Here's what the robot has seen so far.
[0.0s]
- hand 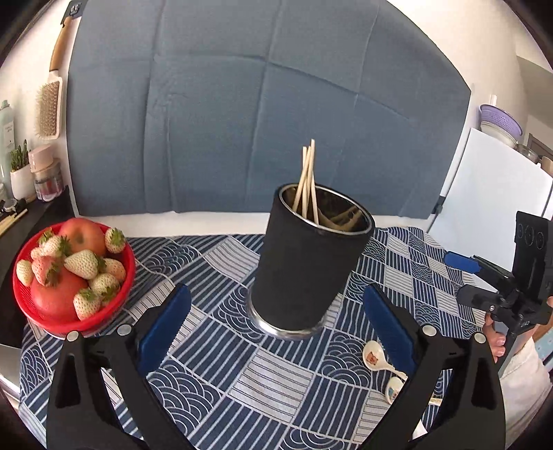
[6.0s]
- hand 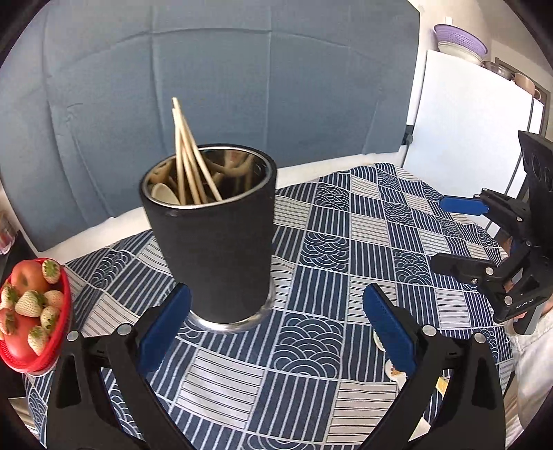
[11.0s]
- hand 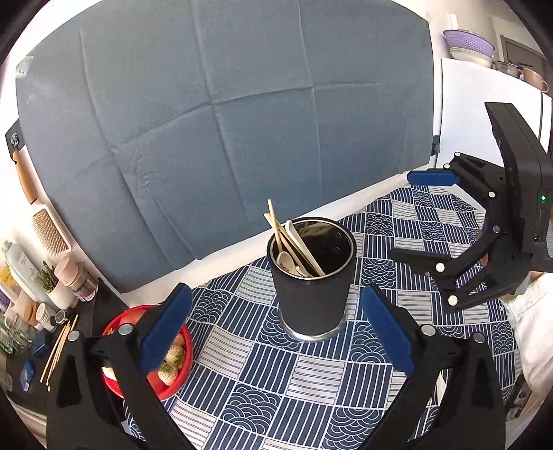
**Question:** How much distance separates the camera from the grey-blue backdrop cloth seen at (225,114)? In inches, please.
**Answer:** 13.1

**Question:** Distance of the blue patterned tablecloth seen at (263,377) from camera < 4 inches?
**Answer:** nope

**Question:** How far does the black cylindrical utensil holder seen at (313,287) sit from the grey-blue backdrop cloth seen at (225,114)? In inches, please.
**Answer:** 12.3

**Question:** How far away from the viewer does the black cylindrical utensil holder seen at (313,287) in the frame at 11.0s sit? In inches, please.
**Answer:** 8.5

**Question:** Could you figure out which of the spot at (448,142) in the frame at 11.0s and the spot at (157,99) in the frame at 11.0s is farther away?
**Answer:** spot at (448,142) in the frame at 11.0s

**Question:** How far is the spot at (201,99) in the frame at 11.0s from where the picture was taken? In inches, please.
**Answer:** 11.8

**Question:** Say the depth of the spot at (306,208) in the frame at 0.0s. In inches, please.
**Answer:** 9.3

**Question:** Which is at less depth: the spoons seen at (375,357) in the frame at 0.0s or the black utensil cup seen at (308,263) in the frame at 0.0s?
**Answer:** black utensil cup

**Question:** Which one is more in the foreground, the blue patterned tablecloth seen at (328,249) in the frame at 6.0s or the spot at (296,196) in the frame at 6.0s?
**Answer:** blue patterned tablecloth seen at (328,249) in the frame at 6.0s

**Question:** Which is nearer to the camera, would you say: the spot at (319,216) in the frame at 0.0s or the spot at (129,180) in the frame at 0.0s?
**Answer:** spot at (319,216) in the frame at 0.0s

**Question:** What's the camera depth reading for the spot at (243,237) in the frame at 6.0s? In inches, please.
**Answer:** 5.5

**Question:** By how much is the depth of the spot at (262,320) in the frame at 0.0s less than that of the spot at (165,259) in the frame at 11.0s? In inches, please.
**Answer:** 7.2

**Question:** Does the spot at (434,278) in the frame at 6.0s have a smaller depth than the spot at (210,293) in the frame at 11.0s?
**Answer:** yep

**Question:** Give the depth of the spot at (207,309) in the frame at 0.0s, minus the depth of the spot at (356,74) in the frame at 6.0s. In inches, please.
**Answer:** -6.3

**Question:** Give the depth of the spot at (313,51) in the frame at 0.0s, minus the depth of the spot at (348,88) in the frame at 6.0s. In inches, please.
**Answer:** -5.1

